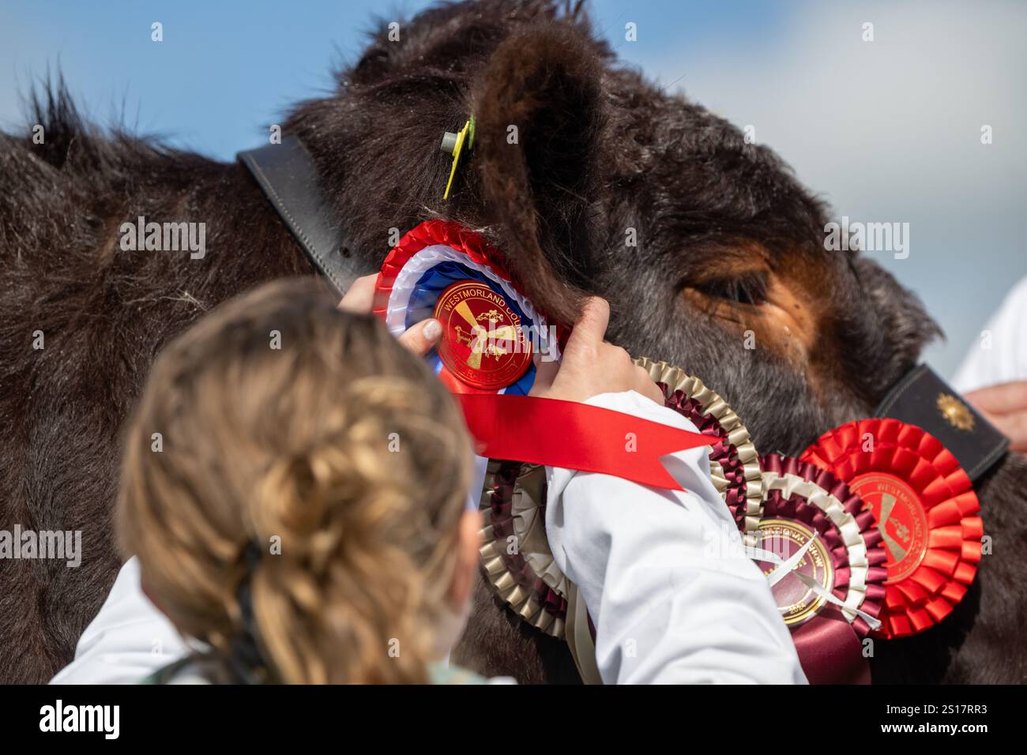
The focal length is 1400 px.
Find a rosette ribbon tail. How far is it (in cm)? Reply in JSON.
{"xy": [574, 437], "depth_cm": 101.1}
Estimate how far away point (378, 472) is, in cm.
76.9
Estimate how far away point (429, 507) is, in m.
0.807
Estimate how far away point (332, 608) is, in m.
0.759
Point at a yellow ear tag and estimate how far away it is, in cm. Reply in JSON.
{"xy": [457, 148], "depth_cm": 106.8}
